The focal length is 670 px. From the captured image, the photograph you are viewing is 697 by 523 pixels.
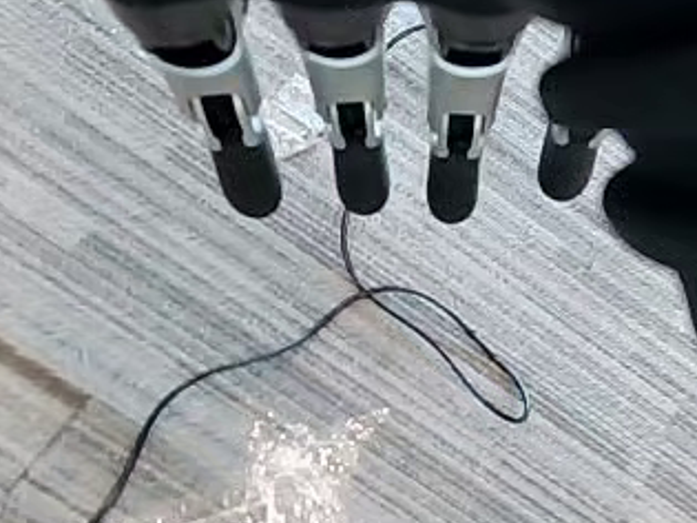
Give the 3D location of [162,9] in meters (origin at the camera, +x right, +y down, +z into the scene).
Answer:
(-0.025, -0.035, 0.099)

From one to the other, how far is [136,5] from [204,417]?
53.8 cm

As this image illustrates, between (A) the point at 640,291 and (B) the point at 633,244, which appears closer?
(B) the point at 633,244

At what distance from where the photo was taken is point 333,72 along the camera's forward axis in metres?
0.151

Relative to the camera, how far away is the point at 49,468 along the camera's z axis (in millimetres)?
572

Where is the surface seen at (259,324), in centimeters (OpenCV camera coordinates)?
(-7.9, 5.9, 62.7)

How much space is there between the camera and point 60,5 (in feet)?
2.175

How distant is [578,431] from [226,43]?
62.3 cm

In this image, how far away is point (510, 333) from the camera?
2.191 ft

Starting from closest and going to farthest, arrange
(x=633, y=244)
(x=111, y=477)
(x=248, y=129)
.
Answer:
(x=633, y=244)
(x=248, y=129)
(x=111, y=477)

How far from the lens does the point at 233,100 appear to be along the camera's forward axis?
139 millimetres

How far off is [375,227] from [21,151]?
316 mm

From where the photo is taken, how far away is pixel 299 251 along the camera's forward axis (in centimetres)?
65.2

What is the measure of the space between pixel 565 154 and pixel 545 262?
1.756ft

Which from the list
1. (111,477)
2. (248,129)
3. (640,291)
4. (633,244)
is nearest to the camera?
(633,244)

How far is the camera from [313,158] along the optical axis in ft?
2.222

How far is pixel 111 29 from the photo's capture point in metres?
0.665

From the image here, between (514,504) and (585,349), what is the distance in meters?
0.177

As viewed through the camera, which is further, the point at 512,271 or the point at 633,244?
the point at 512,271

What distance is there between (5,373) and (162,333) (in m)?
0.122

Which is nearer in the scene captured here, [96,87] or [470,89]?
[470,89]

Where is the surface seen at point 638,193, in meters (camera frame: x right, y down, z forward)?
(0.030, -0.007, 0.067)

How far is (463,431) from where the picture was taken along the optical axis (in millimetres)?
633
